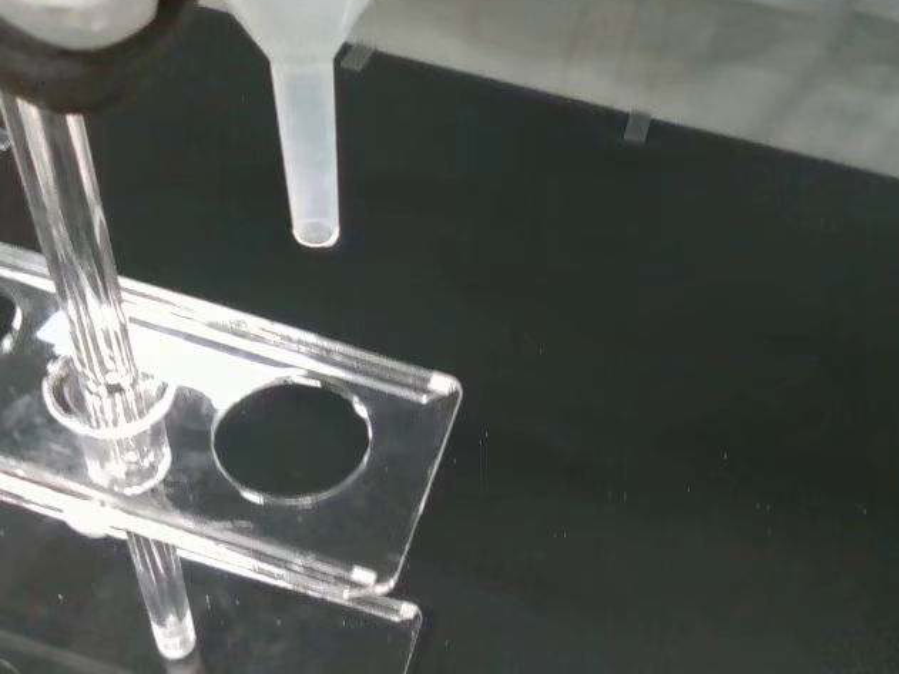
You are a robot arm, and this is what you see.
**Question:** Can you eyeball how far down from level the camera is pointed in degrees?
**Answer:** 46 degrees

